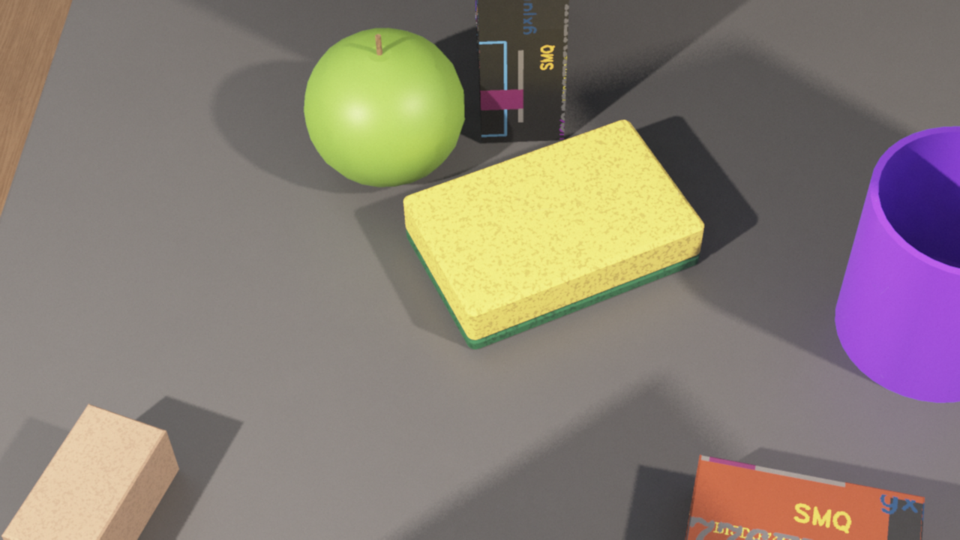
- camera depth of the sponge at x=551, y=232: 25.3 inches
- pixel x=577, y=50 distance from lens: 29.5 inches
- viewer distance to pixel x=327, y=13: 30.2 inches
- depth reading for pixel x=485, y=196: 25.8 inches
